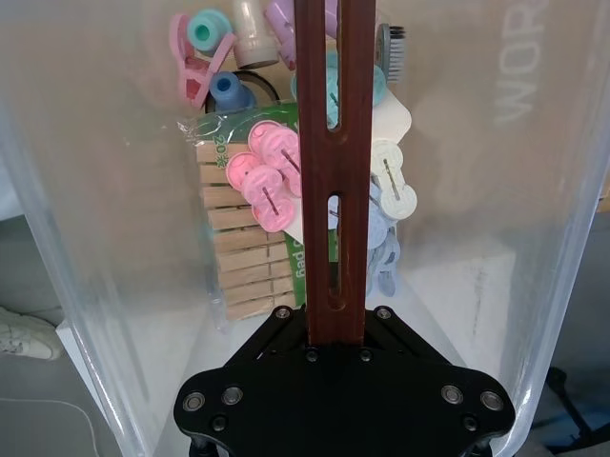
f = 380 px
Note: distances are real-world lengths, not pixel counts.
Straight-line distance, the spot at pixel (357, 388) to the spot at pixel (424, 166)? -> roughly 312 millimetres
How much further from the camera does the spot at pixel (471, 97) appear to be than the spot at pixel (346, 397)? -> Around 245 millimetres, I think.
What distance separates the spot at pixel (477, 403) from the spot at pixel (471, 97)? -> About 322 millimetres apart.
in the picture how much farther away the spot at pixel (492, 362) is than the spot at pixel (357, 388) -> Roughly 354 millimetres.
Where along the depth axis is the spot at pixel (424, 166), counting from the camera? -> 381 millimetres, roughly.
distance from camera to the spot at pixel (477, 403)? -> It's about 105 millimetres away.
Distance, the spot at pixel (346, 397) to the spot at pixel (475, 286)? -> About 366 millimetres.
